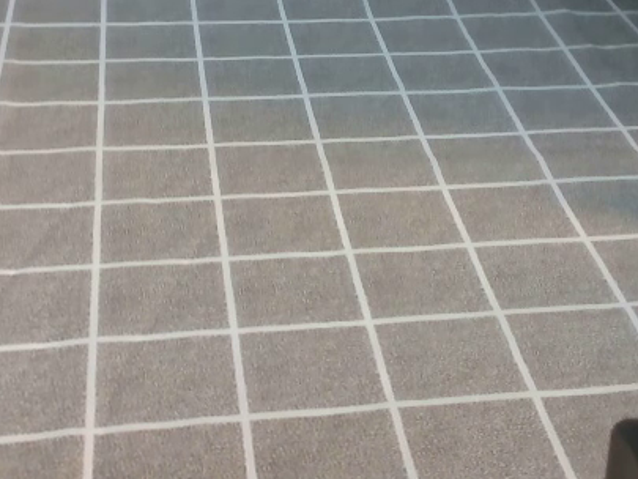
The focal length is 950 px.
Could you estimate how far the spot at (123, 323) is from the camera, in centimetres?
Roughly 34.6 cm
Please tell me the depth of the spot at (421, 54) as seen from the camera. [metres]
Roughly 0.518 m
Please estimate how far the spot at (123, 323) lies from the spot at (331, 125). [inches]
Roughly 6.4 in
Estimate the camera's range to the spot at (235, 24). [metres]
Roughly 0.534 m
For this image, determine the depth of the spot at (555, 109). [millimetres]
Roughly 482 mm
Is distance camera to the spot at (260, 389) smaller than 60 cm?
Yes
